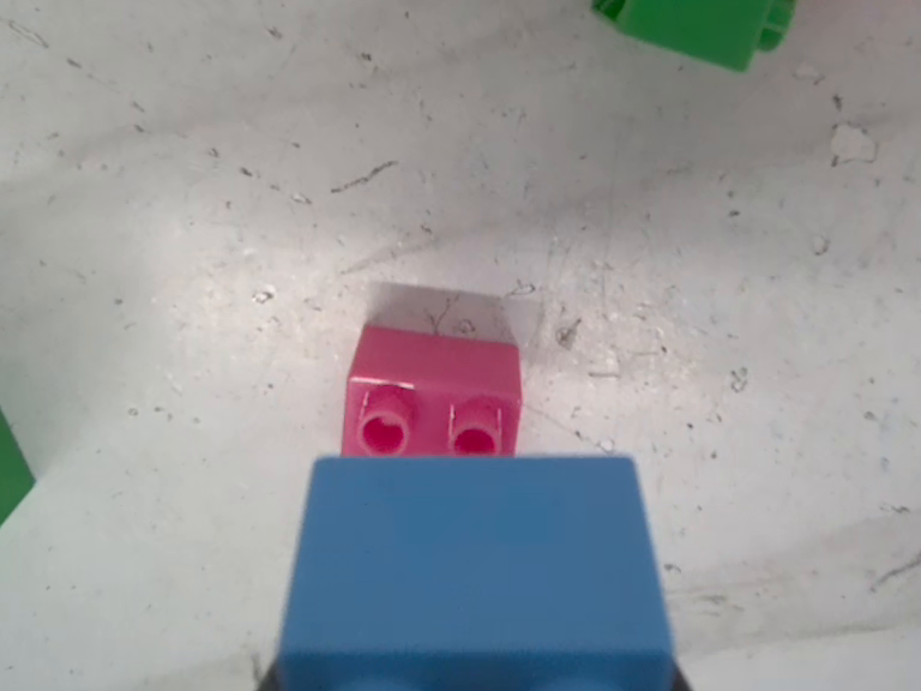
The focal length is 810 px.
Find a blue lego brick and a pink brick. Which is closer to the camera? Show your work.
Blue lego brick: at (473, 655), depth ≈ 6.8 cm
Pink brick: at (432, 390), depth ≈ 14.1 cm
Compare the depths: 6.8 < 14.1
Answer: blue lego brick
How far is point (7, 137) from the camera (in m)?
0.151
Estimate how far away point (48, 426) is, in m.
0.169
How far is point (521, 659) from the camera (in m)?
0.069
